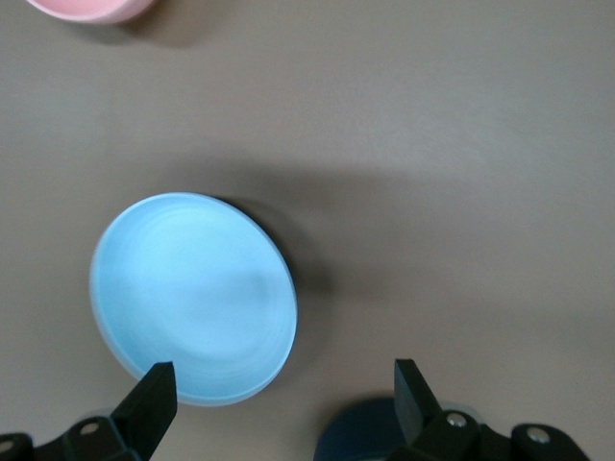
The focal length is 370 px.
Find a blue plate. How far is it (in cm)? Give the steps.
Pixel: (190, 283)
Edge pixels: (98, 245), (290, 349)
Size in pixels = √((290 − 98)² + (349 − 245)²) = 218 px
Real size ≈ 20.2 cm
Depth = focal length × real size / size in pixels = 370 × 20.2 / 218 = 34.3 cm
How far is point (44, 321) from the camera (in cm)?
39.9
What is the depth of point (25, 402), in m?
0.421
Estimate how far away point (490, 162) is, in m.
0.295
